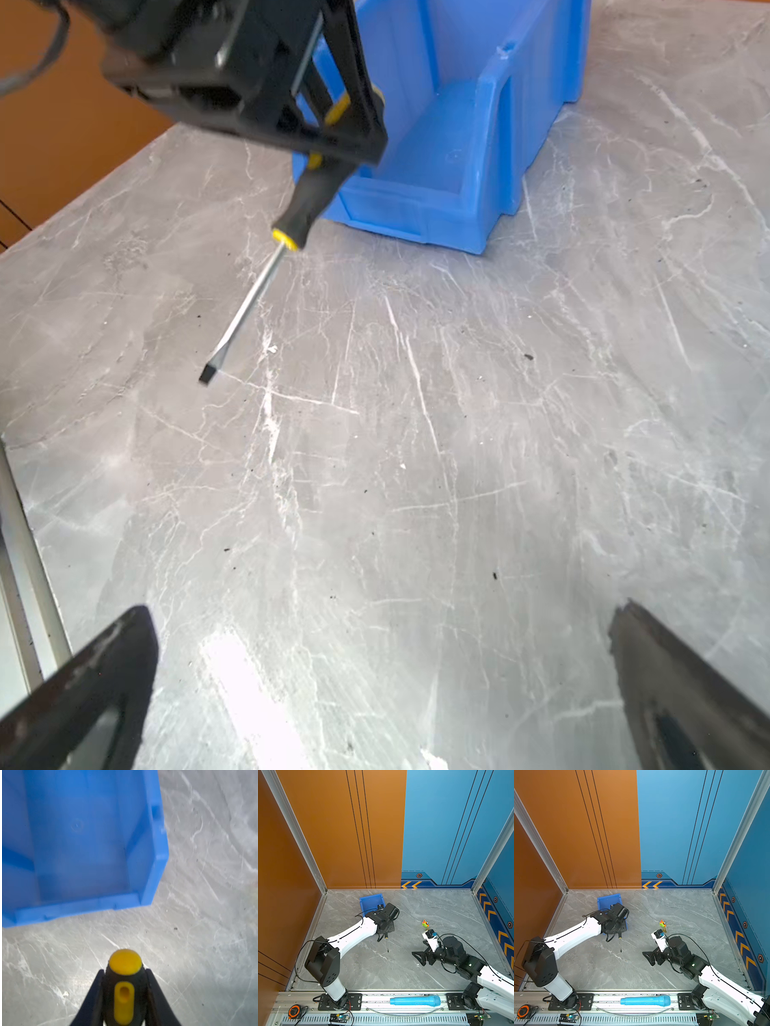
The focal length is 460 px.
<question>Distance the end effector must still advance to draw even with the blue bin at 458,109 (millimetres)? A rough figure will do.</question>
<answer>429</answer>
<question>How big a vertical shift, in the end effector's frame, aims the gripper at the blue bin at 458,109 (millimetres)? A rough figure will do.</question>
<answer>up by 92</answer>
<question>Operator check: the blue bin at 458,109 left or right of TCP?</question>
<answer>right</answer>
